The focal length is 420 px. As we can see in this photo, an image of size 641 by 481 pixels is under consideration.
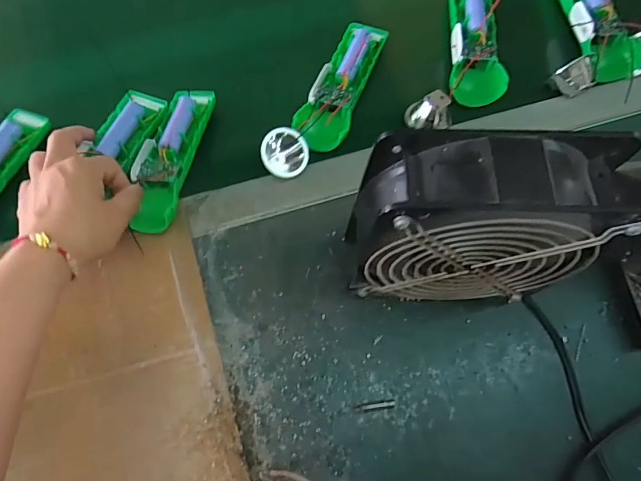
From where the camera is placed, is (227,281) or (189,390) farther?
(227,281)

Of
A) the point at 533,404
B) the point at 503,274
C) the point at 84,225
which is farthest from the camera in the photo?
the point at 533,404

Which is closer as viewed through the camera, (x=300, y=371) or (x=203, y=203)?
(x=300, y=371)

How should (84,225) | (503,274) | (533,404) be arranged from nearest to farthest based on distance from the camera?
(84,225)
(503,274)
(533,404)

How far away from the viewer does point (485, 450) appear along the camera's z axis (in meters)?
0.322

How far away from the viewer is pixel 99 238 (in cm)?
28.9

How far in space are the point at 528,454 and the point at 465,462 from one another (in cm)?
4.6

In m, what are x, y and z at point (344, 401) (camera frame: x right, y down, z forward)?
(0.018, 0.126, 0.324)

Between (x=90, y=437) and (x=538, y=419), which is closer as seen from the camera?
(x=90, y=437)

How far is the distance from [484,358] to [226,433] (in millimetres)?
212

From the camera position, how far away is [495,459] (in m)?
0.319

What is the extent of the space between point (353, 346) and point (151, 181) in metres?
0.221

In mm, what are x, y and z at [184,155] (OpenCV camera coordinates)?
(-121, -74, 368)

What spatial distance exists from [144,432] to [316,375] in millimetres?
139

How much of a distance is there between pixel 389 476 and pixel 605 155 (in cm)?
24.7

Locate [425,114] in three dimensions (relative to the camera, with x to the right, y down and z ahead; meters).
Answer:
(0.093, -0.113, 0.414)

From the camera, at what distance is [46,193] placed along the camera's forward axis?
0.917 feet

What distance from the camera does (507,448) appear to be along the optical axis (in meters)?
0.322

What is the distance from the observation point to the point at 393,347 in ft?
1.132

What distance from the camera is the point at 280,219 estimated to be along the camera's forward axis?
379 millimetres

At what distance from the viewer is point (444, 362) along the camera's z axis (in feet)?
1.131

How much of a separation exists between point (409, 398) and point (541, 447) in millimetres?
99

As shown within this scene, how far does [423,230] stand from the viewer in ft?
0.807
